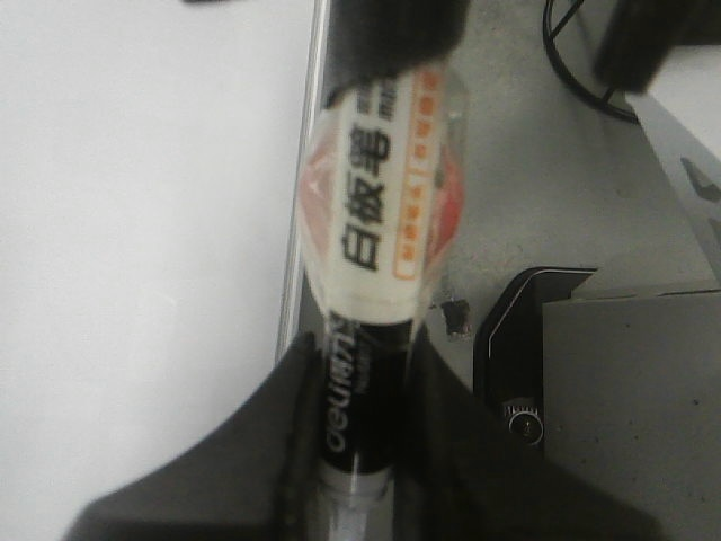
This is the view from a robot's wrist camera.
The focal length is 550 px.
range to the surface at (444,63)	83 mm
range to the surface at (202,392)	349 mm
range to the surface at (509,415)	852 mm
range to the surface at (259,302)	391 mm
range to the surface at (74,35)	308 mm
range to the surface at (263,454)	76 mm
